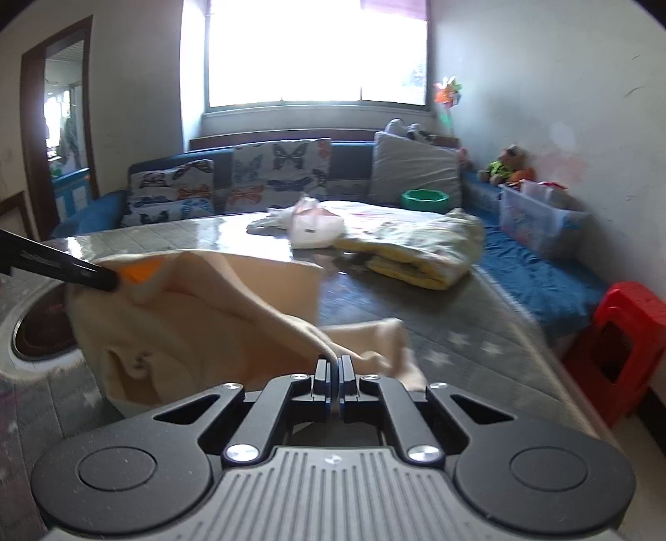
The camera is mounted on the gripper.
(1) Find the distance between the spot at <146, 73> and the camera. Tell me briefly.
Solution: Its depth is about 1.46 m.
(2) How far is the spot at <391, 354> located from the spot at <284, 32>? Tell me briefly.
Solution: Approximately 3.02 m.
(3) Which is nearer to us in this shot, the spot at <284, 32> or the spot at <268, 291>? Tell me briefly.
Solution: The spot at <268, 291> is in front.
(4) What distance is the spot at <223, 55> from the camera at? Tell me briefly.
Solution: The camera is 2.07 m from the spot at <223, 55>.
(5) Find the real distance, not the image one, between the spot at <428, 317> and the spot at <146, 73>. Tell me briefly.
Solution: roughly 2.37 m
